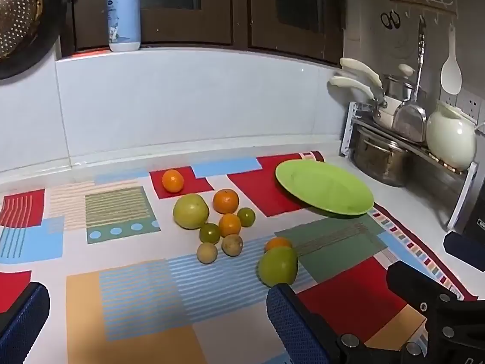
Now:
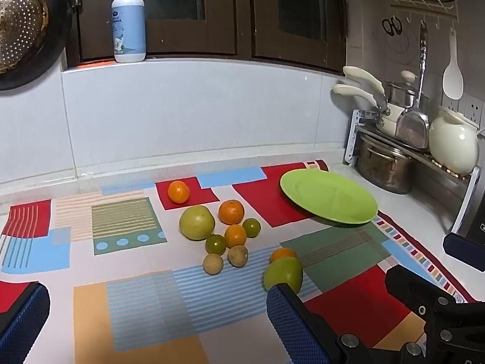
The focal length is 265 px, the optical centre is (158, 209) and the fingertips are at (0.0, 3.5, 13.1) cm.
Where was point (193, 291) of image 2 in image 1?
[187, 280]
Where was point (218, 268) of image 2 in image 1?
[212, 257]
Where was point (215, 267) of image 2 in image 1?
[209, 256]
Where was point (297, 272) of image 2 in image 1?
[292, 262]
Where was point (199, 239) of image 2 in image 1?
[193, 227]
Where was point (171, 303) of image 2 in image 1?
[165, 292]
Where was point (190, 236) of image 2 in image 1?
[184, 225]
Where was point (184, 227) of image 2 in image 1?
[178, 216]
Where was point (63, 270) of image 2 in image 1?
[56, 260]
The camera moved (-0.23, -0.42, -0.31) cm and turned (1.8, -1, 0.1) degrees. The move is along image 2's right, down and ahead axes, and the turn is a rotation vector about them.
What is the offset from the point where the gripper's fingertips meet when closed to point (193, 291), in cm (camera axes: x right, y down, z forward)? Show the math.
Same point in image 1: (187, 280)
Lens distortion: small
Without the rotation = (187, 280) rotated by (-1.8, 1, -0.1) degrees = (192, 289)
Shift in y = 289 - 291 = -2 px, too small to triangulate
Depth by eye ~ 30.2 cm
Right of the camera ~ 4.2 cm
Down from the camera ~ 9.7 cm
From the fingertips = (right, down, depth) - fingertips = (4.2, 9.7, 30.2) - (0.0, 3.5, 13.1) = (4.2, 6.2, 17.1) cm
Is that point where the fingertips would close? no
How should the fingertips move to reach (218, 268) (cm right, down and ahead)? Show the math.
Same point in image 1: (212, 257)
Lens distortion: small
Without the rotation = (212, 257) rotated by (-1.8, 1, -0.1) degrees = (217, 266)
Shift in y = 266 - 268 = -2 px, too small to triangulate
Depth by eye ~ 31.6 cm
Right of the camera ~ 7.4 cm
Down from the camera ~ 7.3 cm
From the fingertips = (right, down, depth) - fingertips = (7.4, 7.3, 31.6) - (0.0, 3.5, 13.1) = (7.4, 3.8, 18.5) cm
Is that point where the fingertips would close? no
